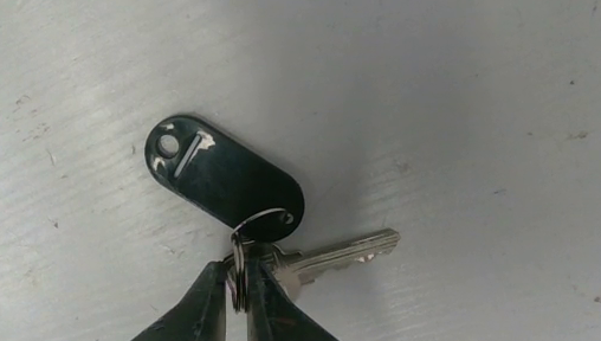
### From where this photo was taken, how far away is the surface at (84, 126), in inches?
The depth is 5.5 in.

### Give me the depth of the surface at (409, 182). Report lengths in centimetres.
Close to 14.6 cm.

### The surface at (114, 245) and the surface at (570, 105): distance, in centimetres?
They're about 13.2 cm apart.

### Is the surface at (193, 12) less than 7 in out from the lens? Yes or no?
yes

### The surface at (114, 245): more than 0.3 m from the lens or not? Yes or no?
no

